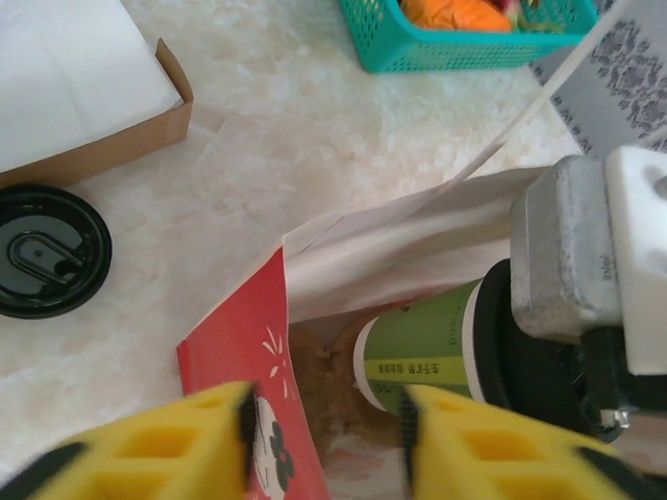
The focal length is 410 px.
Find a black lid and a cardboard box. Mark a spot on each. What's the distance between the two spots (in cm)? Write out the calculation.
Black lid: at (54, 236), depth ~ 29.2 cm
Cardboard box: at (64, 169), depth ~ 29.4 cm
Gap across the image ~ 4.9 cm
Depth gap = 29.4 - 29.2 = 0.2 cm
Straight-line distance = sqrt(gap across the image**2 + depth gap**2) = sqrt(4.9**2 + 0.2**2) = 4.9 cm
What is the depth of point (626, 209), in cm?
8.8
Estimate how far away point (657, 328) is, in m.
0.08
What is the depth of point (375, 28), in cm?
42.6
